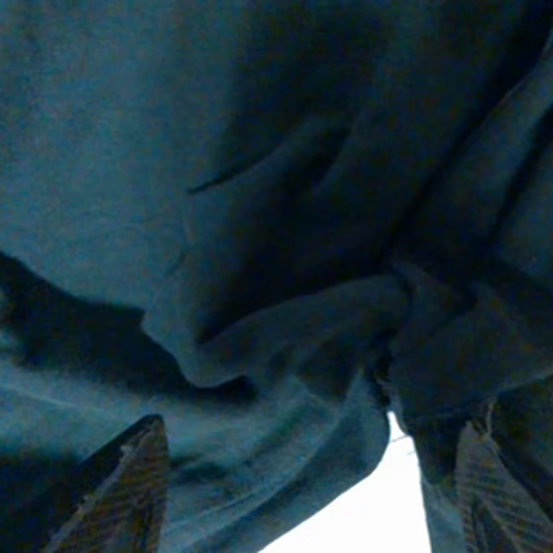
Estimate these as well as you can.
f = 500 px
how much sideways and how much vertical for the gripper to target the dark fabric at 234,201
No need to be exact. left by 21 mm, up by 34 mm
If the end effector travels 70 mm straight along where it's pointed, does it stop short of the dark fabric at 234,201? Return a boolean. false
